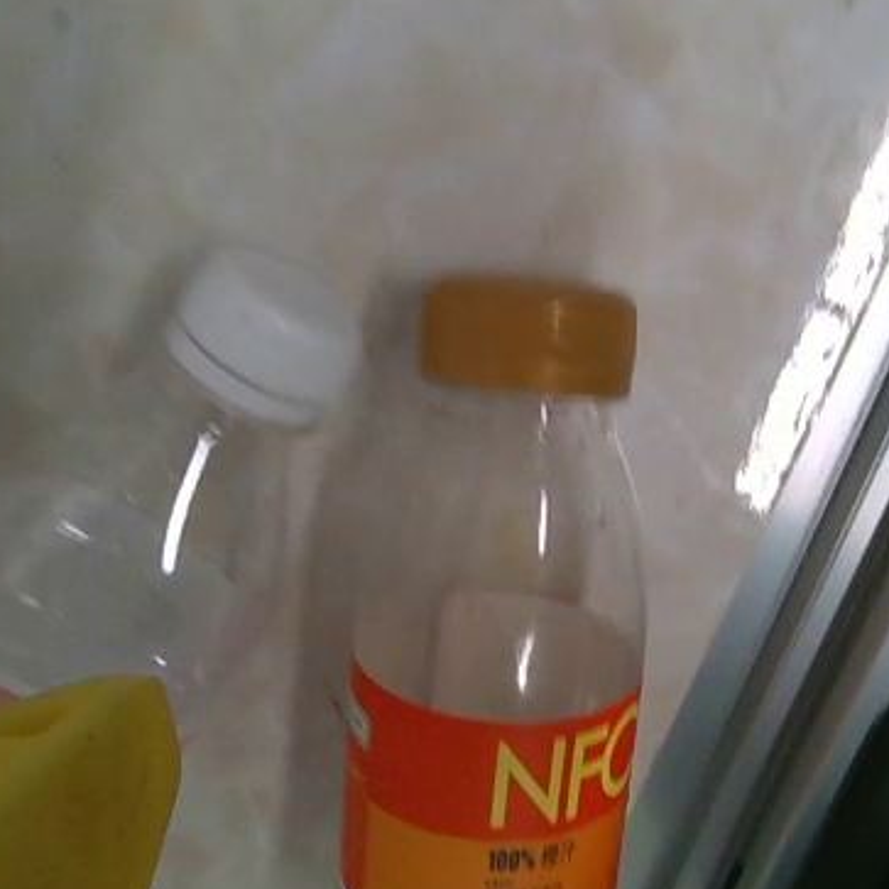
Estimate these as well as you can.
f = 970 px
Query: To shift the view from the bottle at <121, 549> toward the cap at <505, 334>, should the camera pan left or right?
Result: Right.
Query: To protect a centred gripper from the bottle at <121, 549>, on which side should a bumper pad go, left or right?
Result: Left.
